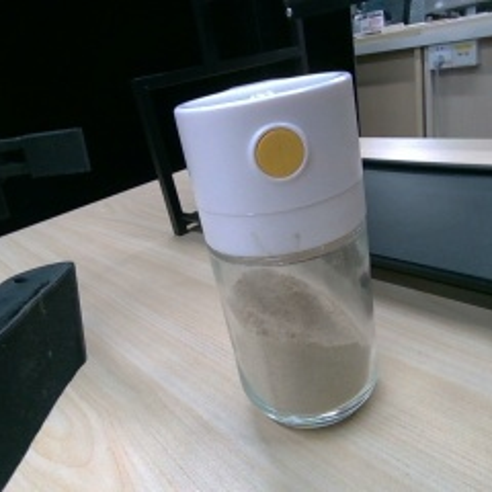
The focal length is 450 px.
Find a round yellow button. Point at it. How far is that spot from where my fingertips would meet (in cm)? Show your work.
Where the fingertips would meet: pixel (288, 271), depth ≈ 11.2 cm
Round yellow button: pixel (279, 150), depth ≈ 14.8 cm
Ahead = object depth − fingertip depth = 14.8 − 11.2 = 3.6 cm
Right of the fingertips ≈ 0.0 cm
Down from the fingertips ≈ -3.8 cm
Straight-line distance = √(ahead² + right² + down²) = √(3.6² + 0.0² + (-3.8)²) = 5.2 cm
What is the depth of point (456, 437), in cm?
18.3
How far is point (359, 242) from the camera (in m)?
0.177
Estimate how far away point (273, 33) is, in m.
1.529
